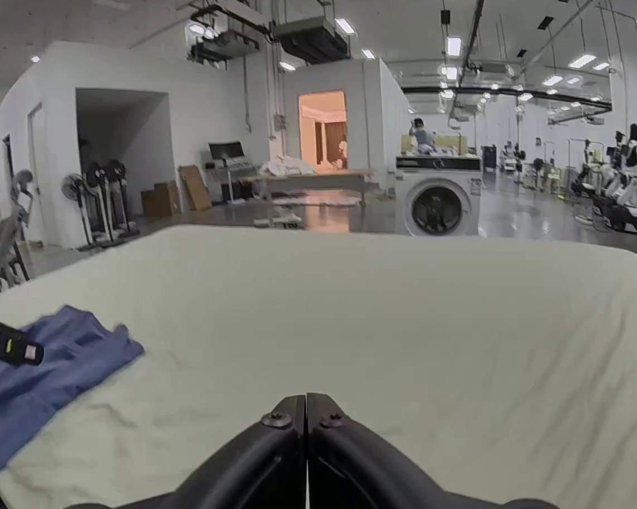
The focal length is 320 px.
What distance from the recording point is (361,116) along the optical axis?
21.642 ft

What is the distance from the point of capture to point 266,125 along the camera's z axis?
6.622 metres

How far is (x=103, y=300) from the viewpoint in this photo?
654 mm

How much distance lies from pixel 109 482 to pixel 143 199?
637.8 centimetres

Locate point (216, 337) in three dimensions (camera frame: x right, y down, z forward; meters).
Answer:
(-0.173, 0.142, 0.509)

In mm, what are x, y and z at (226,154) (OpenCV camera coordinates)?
(-1865, -2056, 6084)

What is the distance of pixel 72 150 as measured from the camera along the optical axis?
3.493 m

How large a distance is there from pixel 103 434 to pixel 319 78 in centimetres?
765.9

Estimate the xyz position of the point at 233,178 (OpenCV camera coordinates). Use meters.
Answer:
(-1.788, -1.617, 6.393)

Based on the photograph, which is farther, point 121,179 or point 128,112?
point 128,112

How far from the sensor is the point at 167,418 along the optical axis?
1.077 feet

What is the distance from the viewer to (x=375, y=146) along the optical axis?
21.948 feet

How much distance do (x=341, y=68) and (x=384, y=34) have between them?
280.9cm

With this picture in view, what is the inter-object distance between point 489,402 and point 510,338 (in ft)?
0.539

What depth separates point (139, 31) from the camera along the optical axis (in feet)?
21.033

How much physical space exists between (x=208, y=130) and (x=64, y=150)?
10.279 feet

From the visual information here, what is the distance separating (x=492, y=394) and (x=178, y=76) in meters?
6.605

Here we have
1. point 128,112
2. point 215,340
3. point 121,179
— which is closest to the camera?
point 215,340

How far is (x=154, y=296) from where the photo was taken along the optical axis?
679mm

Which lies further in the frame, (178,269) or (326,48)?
(326,48)

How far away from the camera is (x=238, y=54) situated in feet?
19.679

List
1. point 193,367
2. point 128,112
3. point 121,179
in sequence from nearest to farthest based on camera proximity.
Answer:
point 193,367
point 121,179
point 128,112

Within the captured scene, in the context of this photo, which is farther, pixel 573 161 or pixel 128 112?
pixel 573 161
